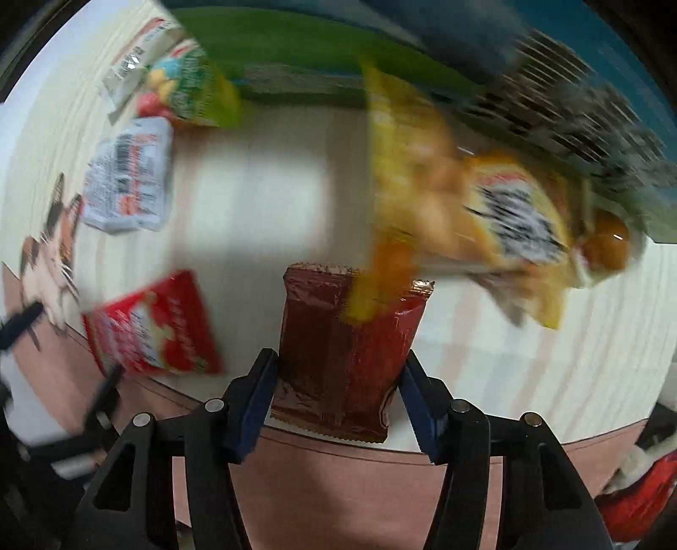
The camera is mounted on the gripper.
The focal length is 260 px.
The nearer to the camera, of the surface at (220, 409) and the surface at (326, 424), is the surface at (220, 409).
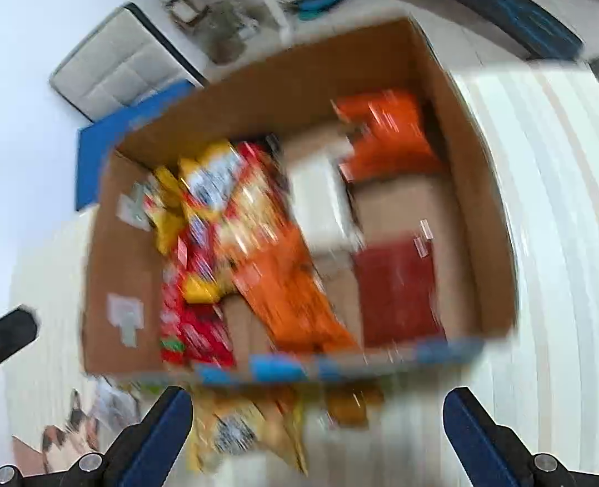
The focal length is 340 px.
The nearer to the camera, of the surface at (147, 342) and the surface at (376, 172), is the surface at (376, 172).
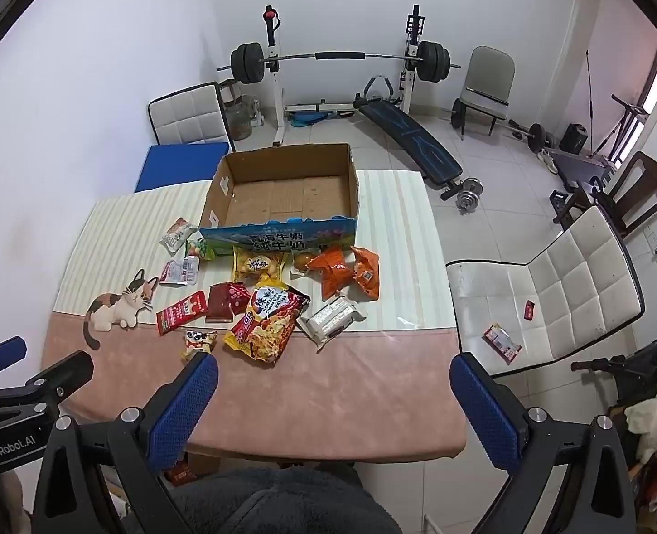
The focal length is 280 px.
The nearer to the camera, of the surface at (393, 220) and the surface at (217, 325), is the surface at (217, 325).
